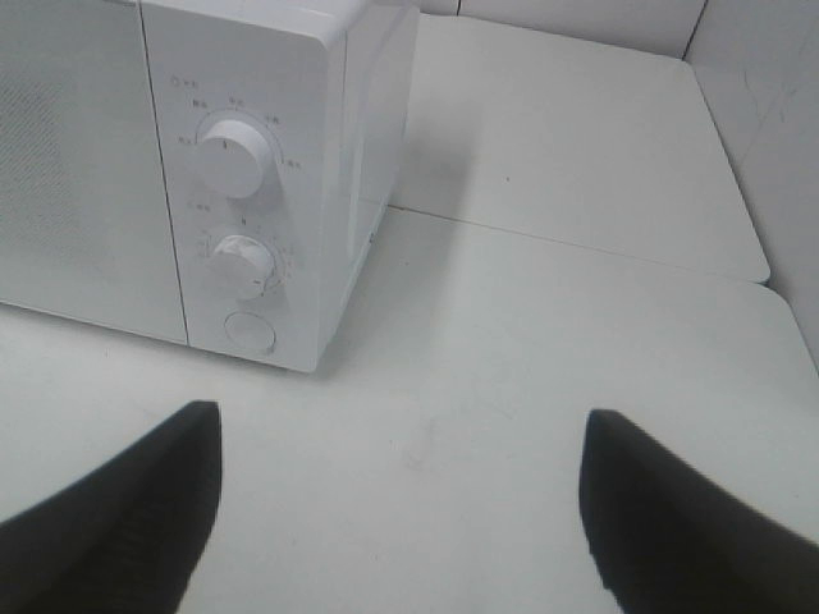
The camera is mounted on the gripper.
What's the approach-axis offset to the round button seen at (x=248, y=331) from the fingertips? It's 11.4 inches.
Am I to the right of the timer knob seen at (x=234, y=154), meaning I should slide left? Yes
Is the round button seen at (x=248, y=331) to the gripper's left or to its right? Left.
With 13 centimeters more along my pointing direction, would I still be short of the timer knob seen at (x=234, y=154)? Yes
